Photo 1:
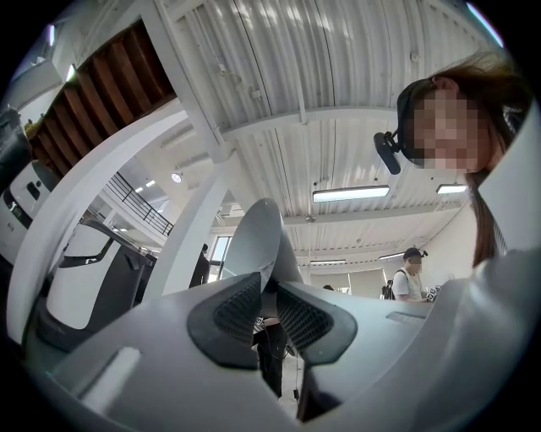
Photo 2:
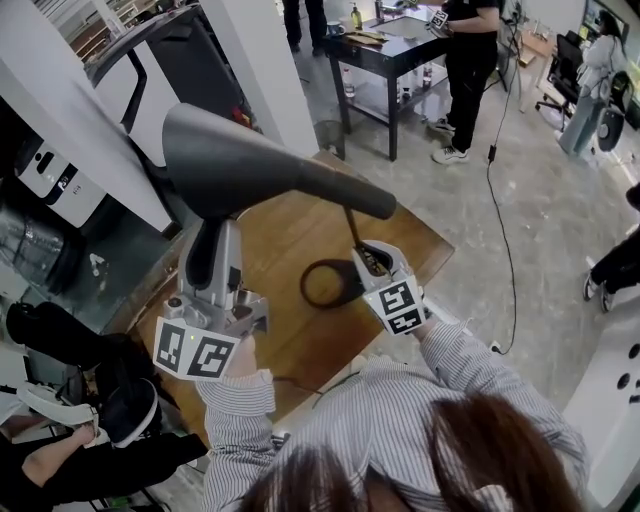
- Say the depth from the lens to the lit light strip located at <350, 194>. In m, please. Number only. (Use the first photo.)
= 1.63
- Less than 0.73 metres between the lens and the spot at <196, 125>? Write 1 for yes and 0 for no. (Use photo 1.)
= 0
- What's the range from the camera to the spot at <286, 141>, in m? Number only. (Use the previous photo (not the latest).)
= 1.52
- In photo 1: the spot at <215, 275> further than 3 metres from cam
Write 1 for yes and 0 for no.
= 1
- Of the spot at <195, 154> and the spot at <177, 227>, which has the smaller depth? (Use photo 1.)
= spot at <177, 227>
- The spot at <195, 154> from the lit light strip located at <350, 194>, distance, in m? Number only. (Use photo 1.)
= 5.08
